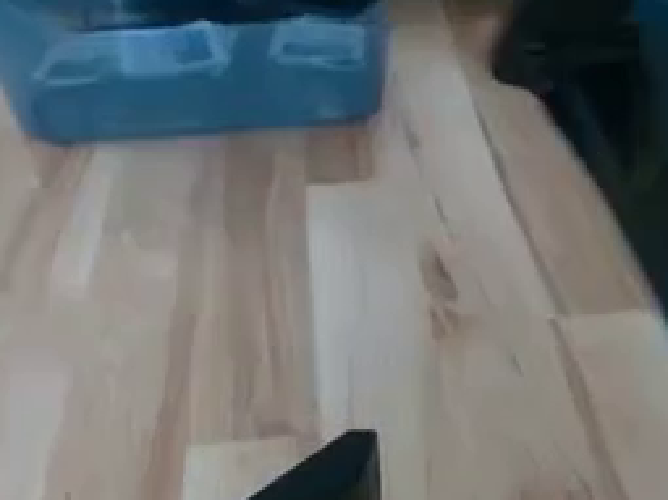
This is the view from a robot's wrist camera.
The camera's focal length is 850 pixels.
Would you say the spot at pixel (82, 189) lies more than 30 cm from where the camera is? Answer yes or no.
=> yes
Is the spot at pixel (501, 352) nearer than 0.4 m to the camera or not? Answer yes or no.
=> yes
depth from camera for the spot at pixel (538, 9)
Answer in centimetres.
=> Depth: 15.0 cm.
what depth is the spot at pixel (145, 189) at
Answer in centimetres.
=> Estimated at 41.0 cm.
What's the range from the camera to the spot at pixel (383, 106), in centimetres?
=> About 45.6 cm.
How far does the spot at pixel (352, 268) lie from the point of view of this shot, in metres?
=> I'd say 0.356 m.
